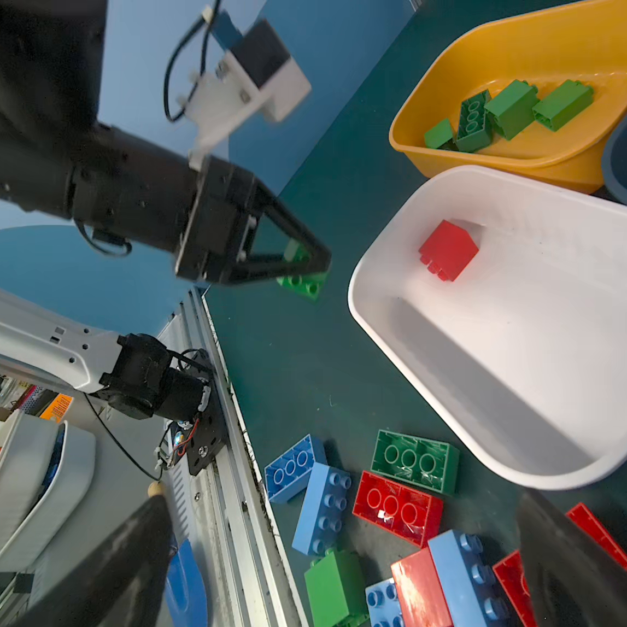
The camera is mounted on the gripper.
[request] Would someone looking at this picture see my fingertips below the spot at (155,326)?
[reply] Yes.
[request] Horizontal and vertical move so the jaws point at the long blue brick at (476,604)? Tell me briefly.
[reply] Slide 3.2 inches right and 5.8 inches down.
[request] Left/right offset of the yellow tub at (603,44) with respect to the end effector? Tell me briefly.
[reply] 9.7 inches right, approximately.
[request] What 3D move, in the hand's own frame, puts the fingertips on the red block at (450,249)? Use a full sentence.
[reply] It's 4.3 inches right, 1.0 inches down and 10.3 inches forward in the gripper's frame.
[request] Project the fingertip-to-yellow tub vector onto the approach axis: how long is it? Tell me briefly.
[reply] Around 13.0 inches to go.
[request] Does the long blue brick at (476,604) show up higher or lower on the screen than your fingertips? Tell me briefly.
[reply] The long blue brick at (476,604) is lower in the picture.
